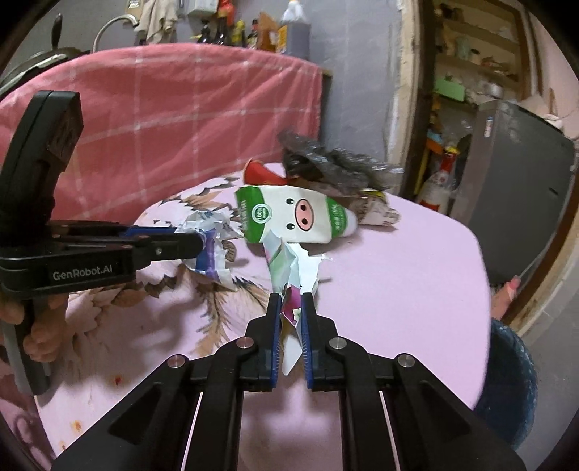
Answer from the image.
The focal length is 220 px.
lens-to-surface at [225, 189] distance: 14 inches.
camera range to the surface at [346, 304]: 7 inches.
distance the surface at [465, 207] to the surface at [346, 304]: 44 inches.
